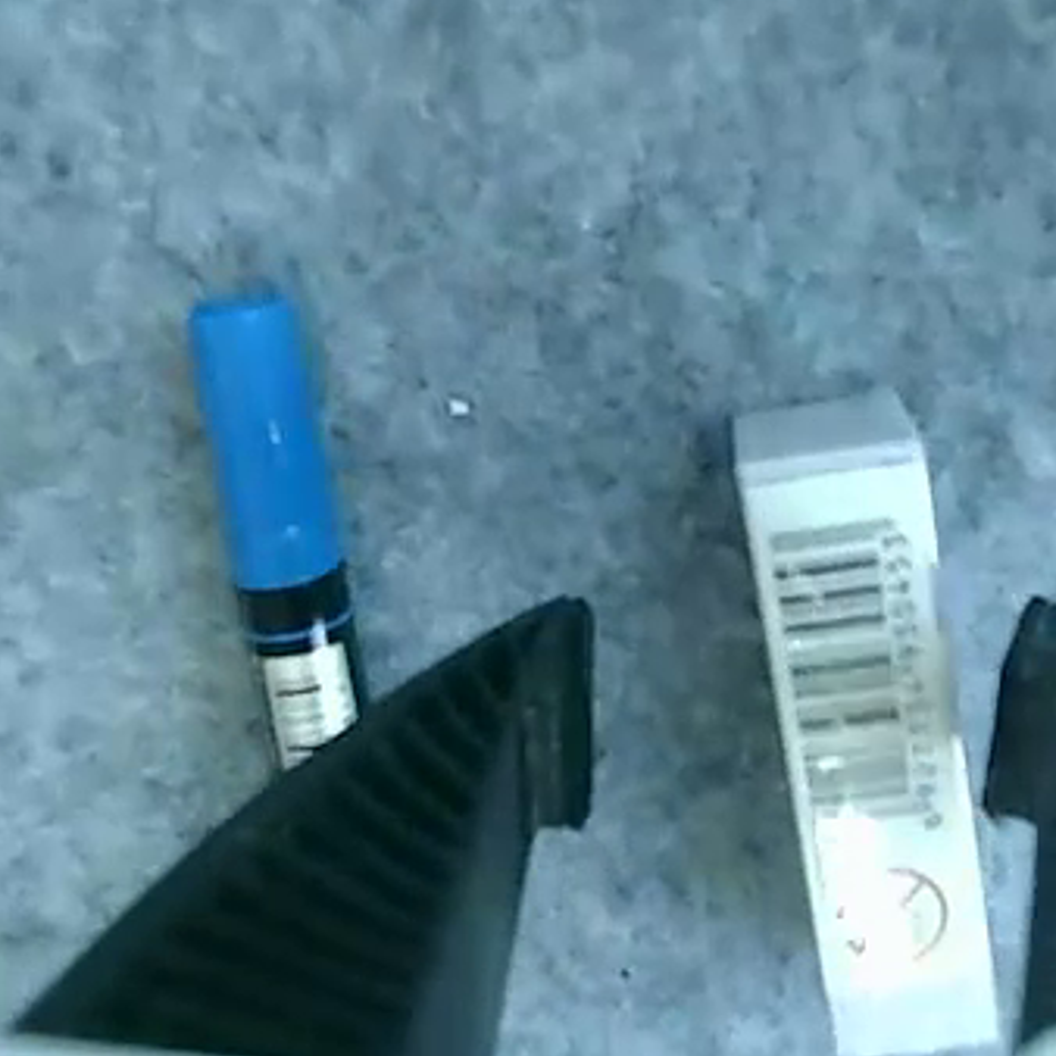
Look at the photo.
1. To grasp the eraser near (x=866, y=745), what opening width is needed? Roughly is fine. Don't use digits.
Fifteen millimetres.
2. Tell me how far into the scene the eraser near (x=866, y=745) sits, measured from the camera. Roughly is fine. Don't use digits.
One hundred twenty-three millimetres.
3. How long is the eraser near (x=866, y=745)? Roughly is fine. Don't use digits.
Sixty-three millimetres.
